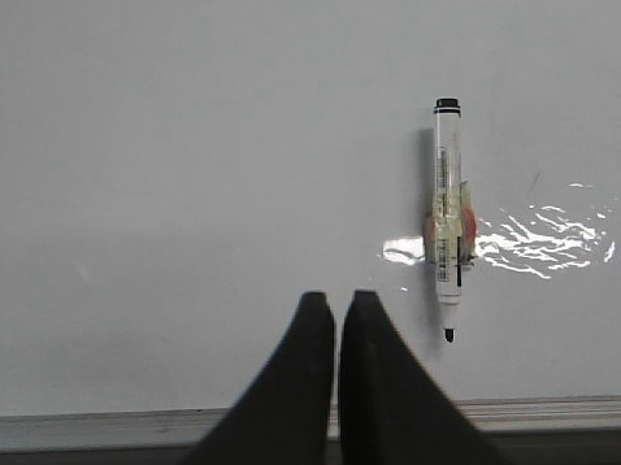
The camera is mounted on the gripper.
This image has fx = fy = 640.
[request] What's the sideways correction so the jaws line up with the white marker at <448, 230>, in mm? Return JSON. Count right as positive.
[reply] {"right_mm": 65}
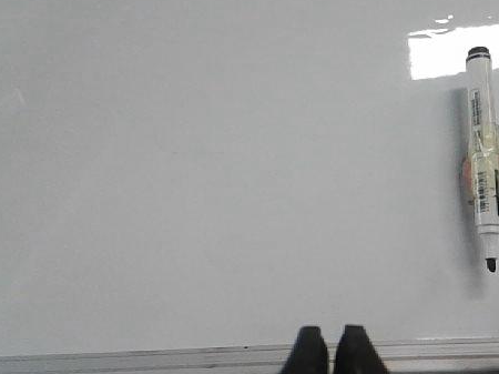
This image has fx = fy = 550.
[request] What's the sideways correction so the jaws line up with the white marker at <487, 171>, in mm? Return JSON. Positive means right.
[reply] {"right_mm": 93}
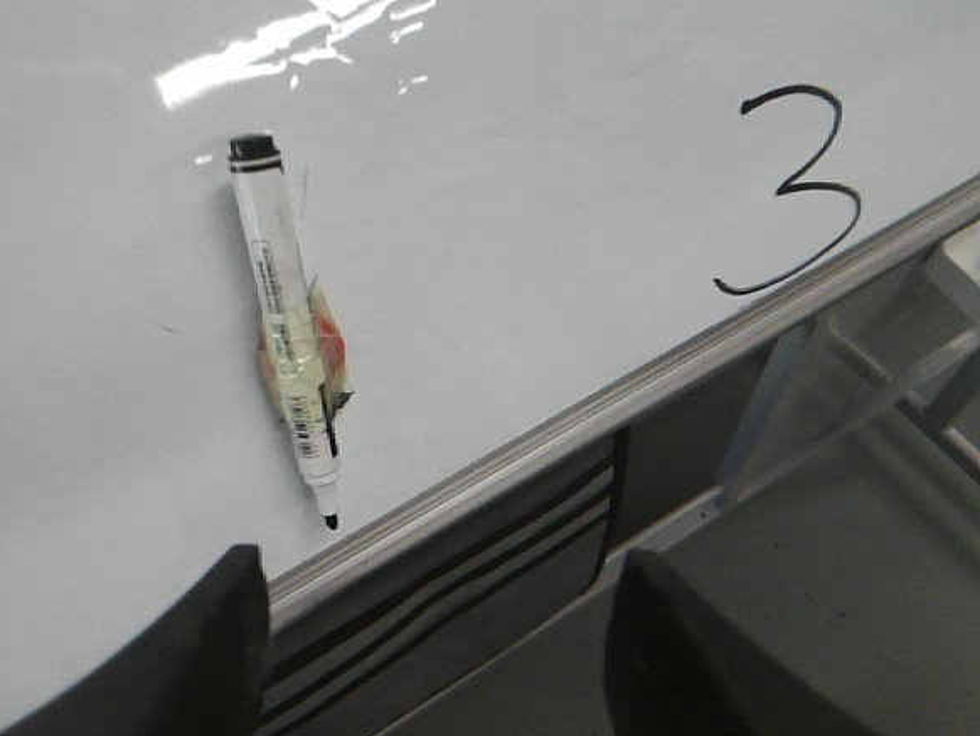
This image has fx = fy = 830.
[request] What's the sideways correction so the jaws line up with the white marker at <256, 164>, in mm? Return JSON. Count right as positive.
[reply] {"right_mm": -51}
